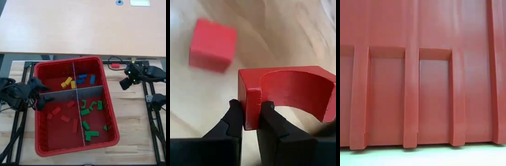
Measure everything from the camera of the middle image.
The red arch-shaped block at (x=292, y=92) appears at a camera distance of 110 mm.
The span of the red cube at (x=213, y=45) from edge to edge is 31 mm.
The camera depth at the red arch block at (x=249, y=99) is 82 mm.
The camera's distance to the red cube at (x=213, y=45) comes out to 107 mm.
